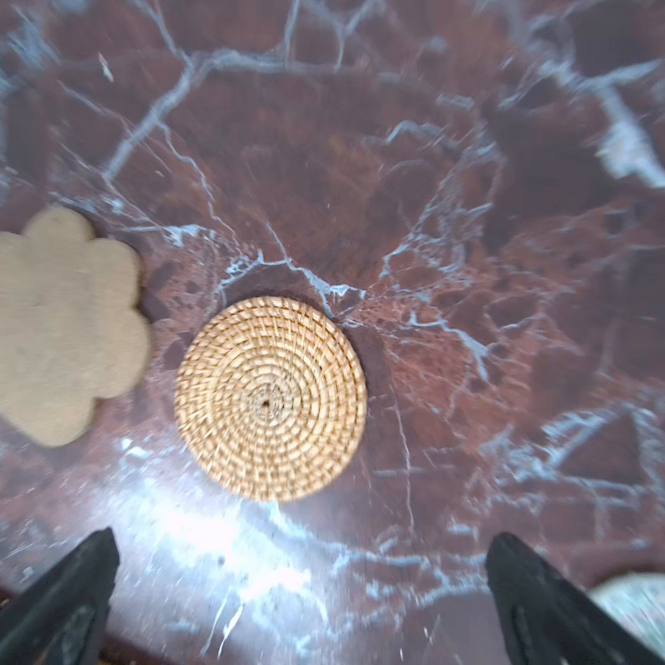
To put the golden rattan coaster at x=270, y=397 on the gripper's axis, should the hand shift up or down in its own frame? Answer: down
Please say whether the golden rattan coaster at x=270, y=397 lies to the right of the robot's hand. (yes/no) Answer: no
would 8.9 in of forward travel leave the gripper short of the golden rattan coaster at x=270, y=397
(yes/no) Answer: no
